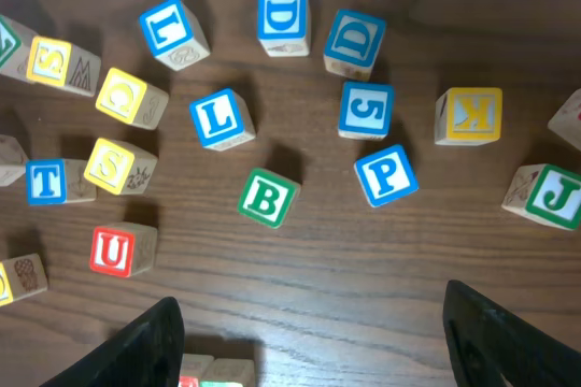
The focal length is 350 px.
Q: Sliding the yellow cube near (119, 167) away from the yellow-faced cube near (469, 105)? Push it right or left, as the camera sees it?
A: left
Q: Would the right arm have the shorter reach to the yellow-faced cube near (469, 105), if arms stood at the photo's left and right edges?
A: yes
